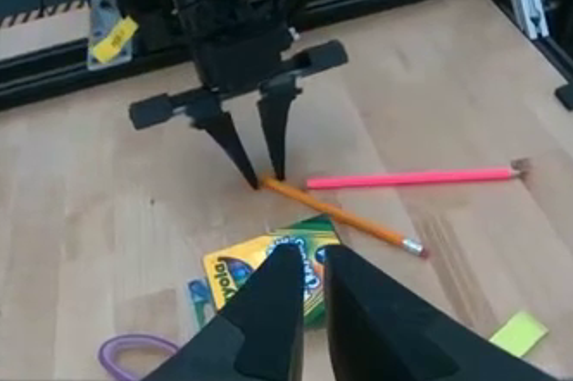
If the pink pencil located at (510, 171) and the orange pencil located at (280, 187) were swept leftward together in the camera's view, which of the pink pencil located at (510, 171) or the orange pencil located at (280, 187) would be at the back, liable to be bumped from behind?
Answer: The pink pencil
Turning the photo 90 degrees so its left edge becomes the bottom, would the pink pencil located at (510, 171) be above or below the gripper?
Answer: Above
